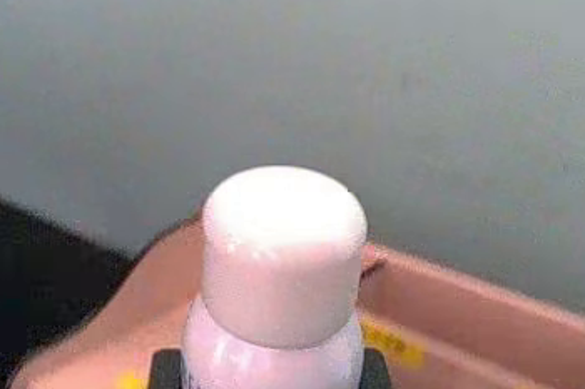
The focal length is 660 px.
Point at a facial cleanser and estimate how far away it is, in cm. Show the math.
Pixel: (271, 349)
Edge pixels: (183, 339), (362, 344)
Span in pixels = √((362 − 183)² + (344 − 339)²) = 179 px
Actual span ≈ 3.8 cm
Depth = focal length × actual span ÷ span in pixels = 660 × 3.8 ÷ 179 = 14.0 cm
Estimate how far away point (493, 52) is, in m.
0.395
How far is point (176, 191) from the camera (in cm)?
60.4
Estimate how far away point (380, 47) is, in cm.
44.1
